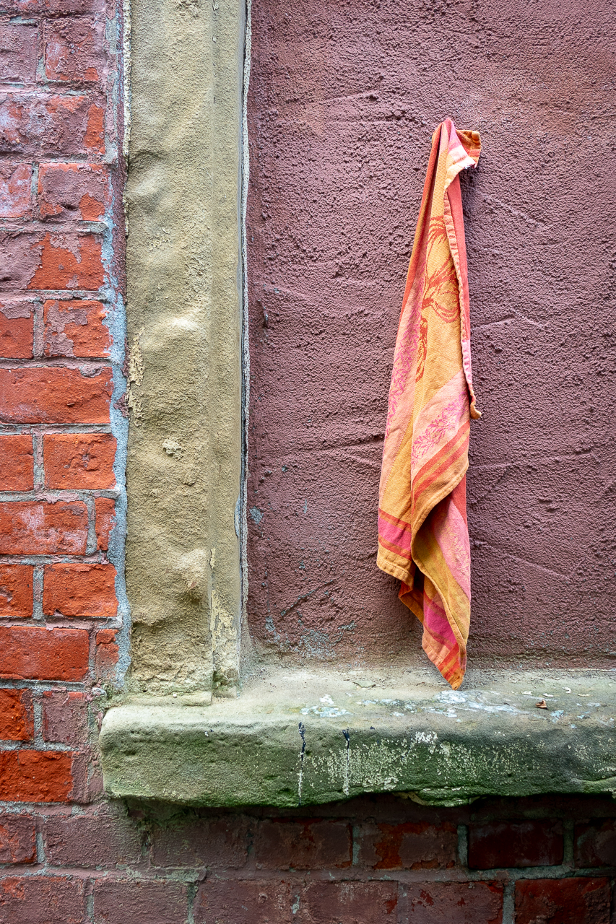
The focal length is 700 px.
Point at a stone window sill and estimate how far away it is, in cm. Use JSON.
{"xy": [367, 741], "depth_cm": 76.5}
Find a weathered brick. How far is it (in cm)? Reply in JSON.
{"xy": [408, 845], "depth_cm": 82.9}
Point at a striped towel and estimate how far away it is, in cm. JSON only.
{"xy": [432, 419], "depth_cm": 80.6}
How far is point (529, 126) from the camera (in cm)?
90.9
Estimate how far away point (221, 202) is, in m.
0.84
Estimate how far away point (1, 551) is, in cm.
79.6
